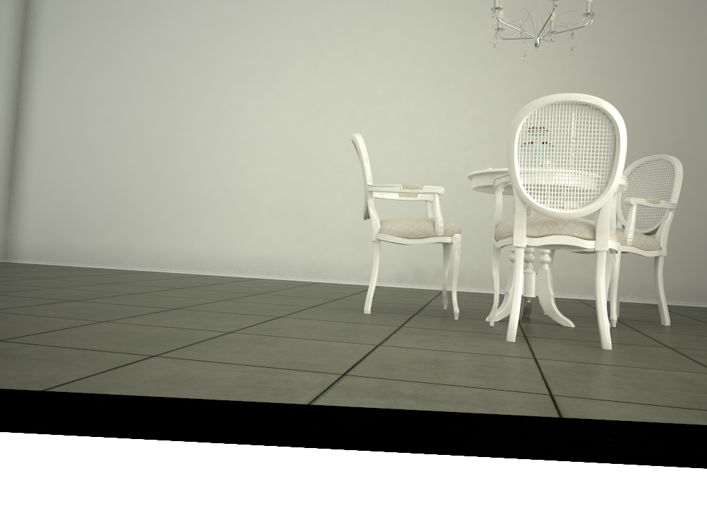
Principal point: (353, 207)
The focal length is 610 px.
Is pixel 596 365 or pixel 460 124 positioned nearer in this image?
pixel 596 365

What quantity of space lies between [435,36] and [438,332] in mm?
3979

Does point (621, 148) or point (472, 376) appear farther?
point (621, 148)

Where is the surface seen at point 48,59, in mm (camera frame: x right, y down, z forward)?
(-3500, -1697, 7000)

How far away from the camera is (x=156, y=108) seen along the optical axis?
6660 millimetres

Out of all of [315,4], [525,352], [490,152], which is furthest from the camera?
[315,4]

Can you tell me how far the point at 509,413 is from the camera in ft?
4.78

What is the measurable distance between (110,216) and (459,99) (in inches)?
155

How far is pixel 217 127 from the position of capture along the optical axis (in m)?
6.49

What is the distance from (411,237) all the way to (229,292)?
1.65 m

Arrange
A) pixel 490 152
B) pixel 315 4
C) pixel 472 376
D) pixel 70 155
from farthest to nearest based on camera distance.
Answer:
pixel 70 155, pixel 315 4, pixel 490 152, pixel 472 376

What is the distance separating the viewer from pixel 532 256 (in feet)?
11.6

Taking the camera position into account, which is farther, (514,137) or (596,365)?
(514,137)

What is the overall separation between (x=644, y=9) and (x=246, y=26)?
3.93 metres

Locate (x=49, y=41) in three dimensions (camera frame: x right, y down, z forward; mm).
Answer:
(-3501, -1908, 7016)

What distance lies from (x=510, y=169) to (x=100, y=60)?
5.68 meters

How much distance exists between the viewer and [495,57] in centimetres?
591

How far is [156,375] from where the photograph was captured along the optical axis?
5.44ft

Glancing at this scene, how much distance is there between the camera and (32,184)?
6927 mm

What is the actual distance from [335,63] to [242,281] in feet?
7.84

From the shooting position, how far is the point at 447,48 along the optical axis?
6013 millimetres

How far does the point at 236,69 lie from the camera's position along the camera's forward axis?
6486 millimetres

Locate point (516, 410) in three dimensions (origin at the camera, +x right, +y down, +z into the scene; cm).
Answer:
(40, 49, 148)
